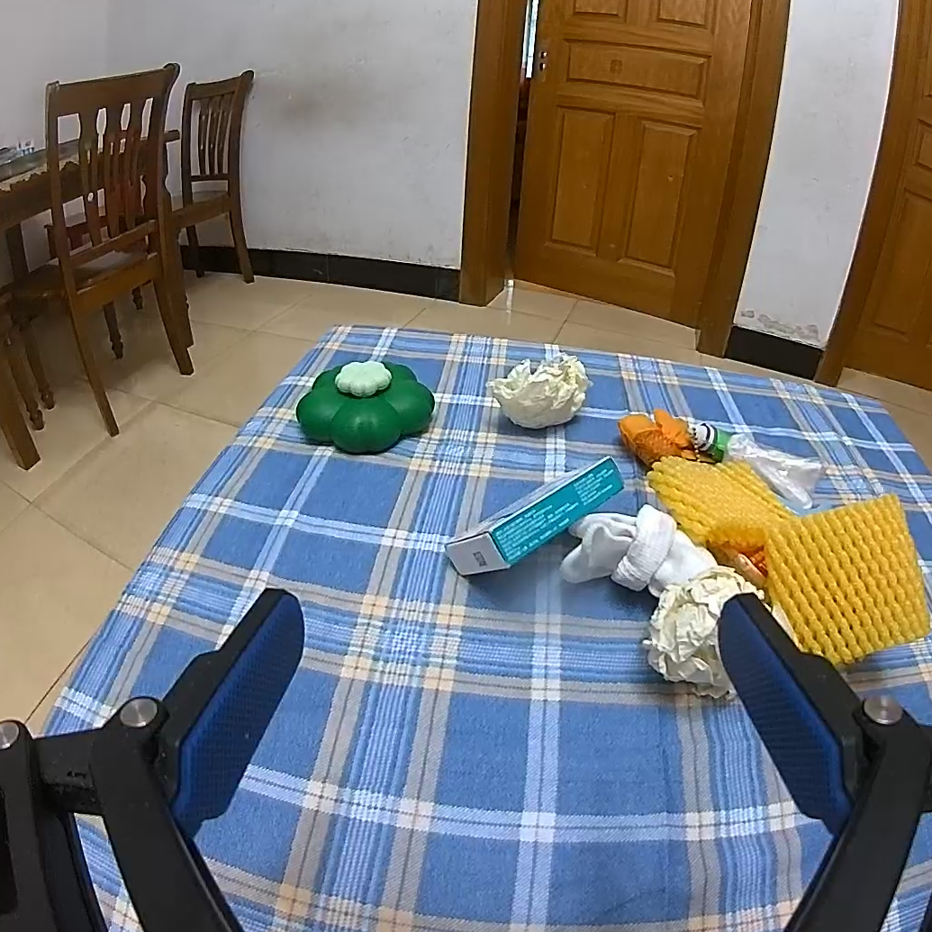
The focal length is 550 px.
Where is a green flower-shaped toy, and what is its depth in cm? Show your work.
Pixel: (367, 405)
Opposite edges: (297, 407), (433, 407)
Span in the image = 433 - 297 = 136 px
Real span ~ 9.4 cm
Distance from the camera = focal length * real span / span in the image = 550 * 9.4 / 136 = 38.0 cm
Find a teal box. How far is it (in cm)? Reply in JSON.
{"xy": [528, 523], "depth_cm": 25.5}
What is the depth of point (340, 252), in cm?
205.0
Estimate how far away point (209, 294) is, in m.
2.044
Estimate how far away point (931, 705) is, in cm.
20.8
